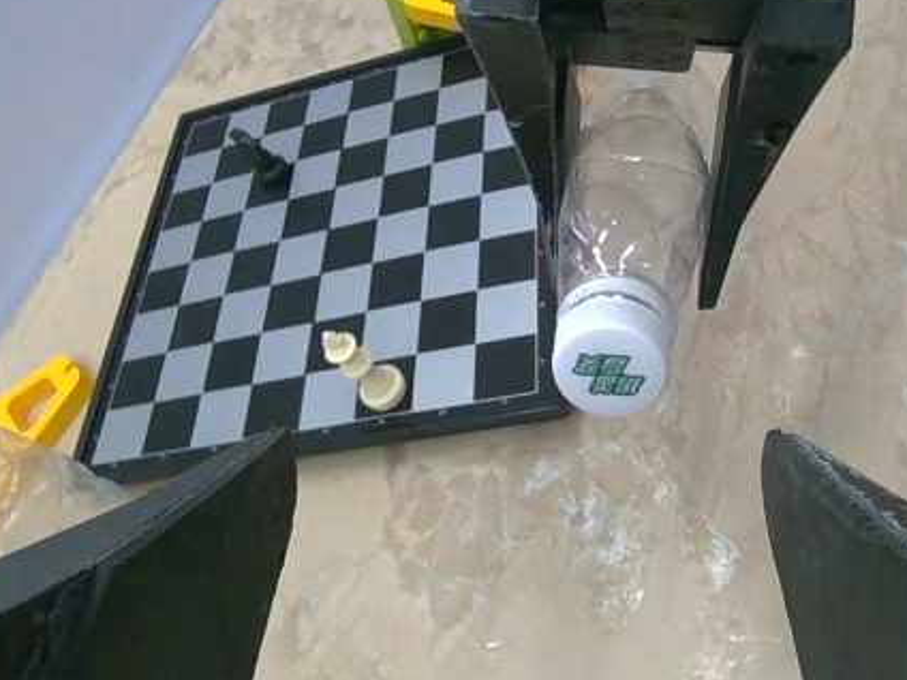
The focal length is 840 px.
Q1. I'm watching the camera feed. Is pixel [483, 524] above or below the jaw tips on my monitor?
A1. Below.

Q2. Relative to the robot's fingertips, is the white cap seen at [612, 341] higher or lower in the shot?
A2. Higher.

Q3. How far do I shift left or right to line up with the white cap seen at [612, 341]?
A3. 18 mm right.

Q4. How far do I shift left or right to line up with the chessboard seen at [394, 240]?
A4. 100 mm left.

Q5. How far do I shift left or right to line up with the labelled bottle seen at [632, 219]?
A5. 25 mm right.

